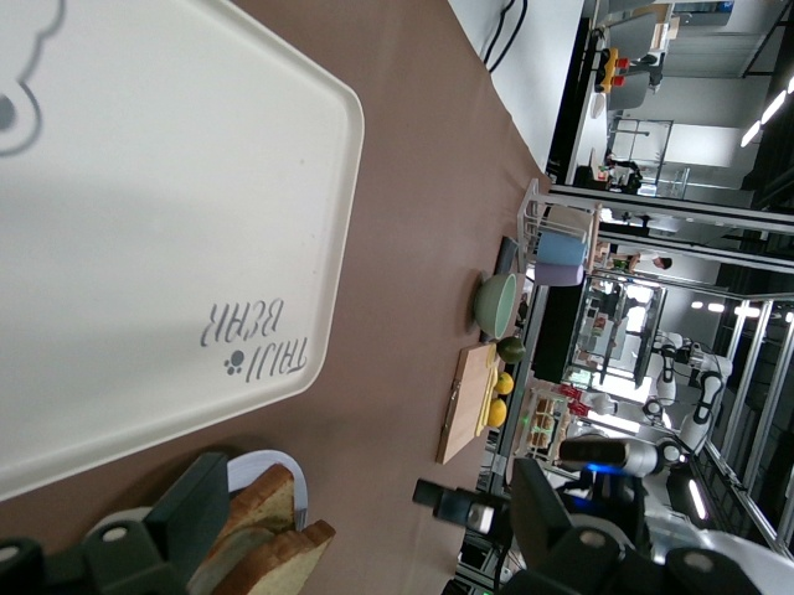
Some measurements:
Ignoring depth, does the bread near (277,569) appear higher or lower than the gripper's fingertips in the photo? lower
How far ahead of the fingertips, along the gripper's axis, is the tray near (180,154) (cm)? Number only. 12.5
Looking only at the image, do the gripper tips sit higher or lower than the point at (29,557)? higher
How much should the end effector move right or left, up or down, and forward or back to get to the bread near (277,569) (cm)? 7.3 left, 12.9 down, 14.4 forward
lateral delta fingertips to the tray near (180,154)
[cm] 11.8 left
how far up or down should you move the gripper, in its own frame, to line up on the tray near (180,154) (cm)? 13.8 up
